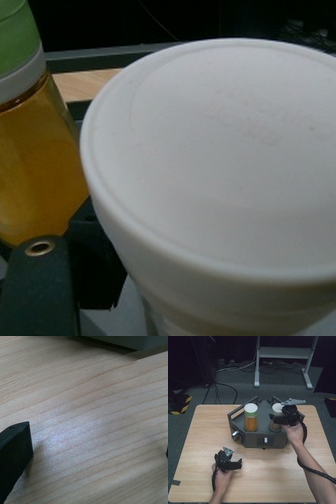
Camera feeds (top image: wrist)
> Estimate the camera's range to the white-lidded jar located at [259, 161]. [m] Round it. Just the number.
0.06
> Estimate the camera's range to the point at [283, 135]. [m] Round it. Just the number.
0.06
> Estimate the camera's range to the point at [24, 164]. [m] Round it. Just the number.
0.13
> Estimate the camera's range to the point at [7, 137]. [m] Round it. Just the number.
0.12
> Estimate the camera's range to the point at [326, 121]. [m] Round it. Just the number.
0.07
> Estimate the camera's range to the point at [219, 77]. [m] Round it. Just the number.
0.08
